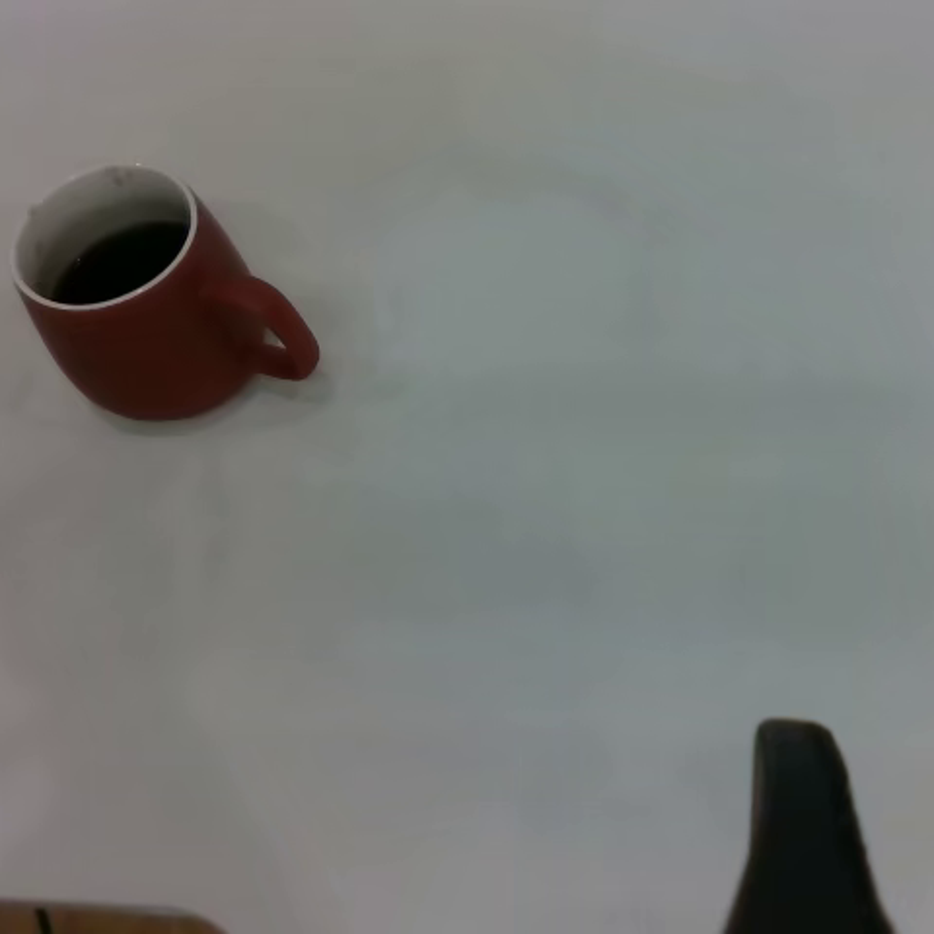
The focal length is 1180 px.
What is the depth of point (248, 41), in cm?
69.5
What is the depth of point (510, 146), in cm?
65.3
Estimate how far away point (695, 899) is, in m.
0.461
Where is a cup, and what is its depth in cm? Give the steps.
Pixel: (146, 300)
Edges: (71, 379), (229, 240)
Span in pixels = sqrt((229 - 71)^2 + (379 - 240)^2) = 210 px
True span ≈ 9.6 cm
Distance from the camera = focal length * true span / span in pixels = 1180 * 9.6 / 210 = 53.9 cm
